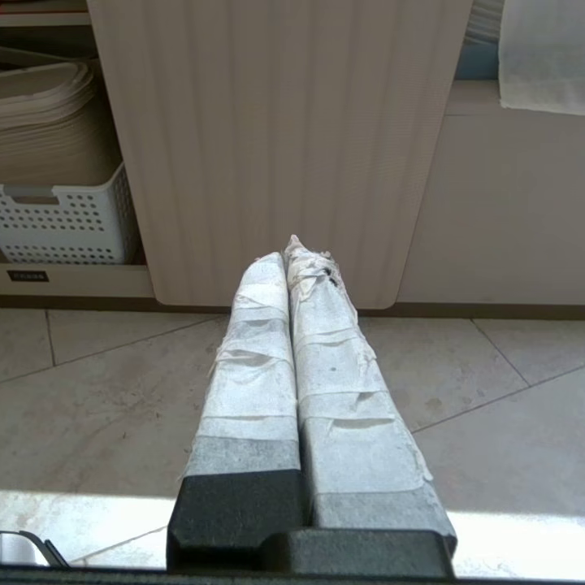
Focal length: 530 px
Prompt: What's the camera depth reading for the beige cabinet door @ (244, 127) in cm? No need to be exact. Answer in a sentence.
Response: It's about 67 centimetres away.

